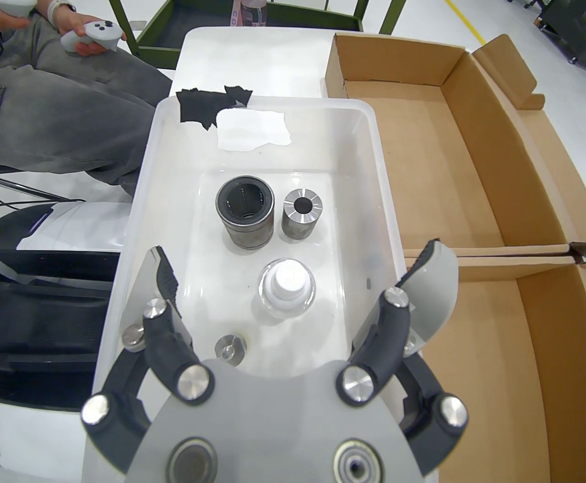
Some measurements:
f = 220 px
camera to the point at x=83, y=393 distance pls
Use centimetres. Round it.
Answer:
Its depth is about 41 cm.
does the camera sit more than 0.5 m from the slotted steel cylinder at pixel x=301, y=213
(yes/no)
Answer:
No.
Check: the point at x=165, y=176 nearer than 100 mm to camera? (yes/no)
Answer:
No.
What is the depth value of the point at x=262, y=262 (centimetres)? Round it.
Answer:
Roughly 24 cm.
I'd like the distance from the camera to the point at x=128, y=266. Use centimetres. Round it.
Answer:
The point at x=128, y=266 sits about 14 cm away.
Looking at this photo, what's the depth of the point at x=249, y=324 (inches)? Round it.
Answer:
Looks like 9 in.
